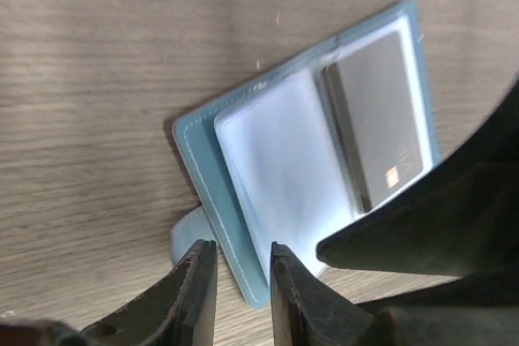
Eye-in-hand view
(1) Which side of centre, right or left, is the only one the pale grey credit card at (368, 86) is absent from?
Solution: left
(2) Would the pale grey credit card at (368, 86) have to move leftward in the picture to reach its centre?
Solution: yes
